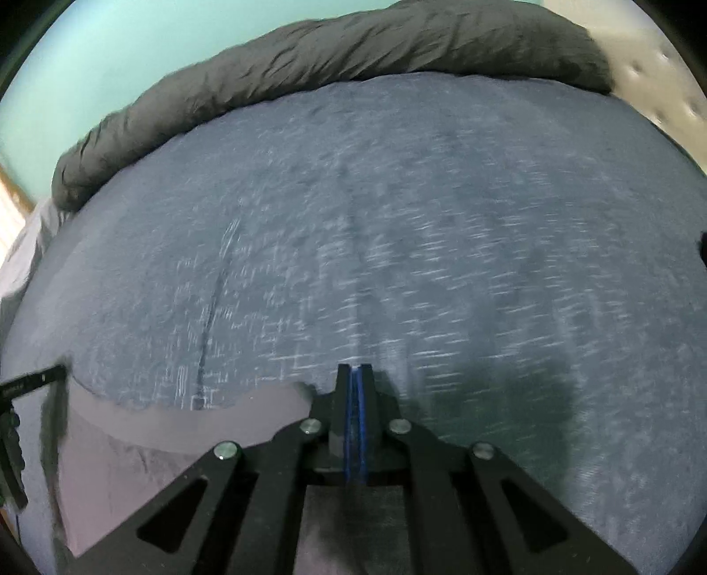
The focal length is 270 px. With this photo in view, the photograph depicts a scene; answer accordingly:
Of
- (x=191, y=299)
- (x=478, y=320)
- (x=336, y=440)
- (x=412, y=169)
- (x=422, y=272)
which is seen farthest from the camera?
(x=412, y=169)

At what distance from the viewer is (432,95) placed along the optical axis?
350mm

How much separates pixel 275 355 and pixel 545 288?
178 mm

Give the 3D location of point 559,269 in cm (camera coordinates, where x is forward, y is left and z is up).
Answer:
(15.4, -14.3, 2.5)

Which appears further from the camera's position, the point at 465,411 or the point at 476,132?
the point at 476,132

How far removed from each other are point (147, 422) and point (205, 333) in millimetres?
84

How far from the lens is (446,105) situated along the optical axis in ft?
1.055

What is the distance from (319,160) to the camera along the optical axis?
274mm

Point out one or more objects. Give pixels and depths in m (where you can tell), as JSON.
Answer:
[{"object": "rolled dark grey duvet", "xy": [354, 49]}, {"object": "teal wall", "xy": [111, 44]}, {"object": "beige tufted headboard", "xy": [663, 67]}, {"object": "pale lilac sheet", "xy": [111, 451]}, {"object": "blue-grey heathered garment", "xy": [420, 248], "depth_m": 0.183}]

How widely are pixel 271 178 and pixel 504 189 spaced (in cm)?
23.8

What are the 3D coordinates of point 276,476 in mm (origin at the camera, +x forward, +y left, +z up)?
(61, 21, -45)

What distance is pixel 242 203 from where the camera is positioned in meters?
0.258

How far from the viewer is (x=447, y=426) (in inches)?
4.80

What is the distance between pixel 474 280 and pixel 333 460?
0.445 ft

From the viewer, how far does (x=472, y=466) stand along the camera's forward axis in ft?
0.210

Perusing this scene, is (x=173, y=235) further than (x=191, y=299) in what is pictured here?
Yes

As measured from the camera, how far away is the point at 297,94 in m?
0.452

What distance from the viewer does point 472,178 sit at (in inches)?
8.53
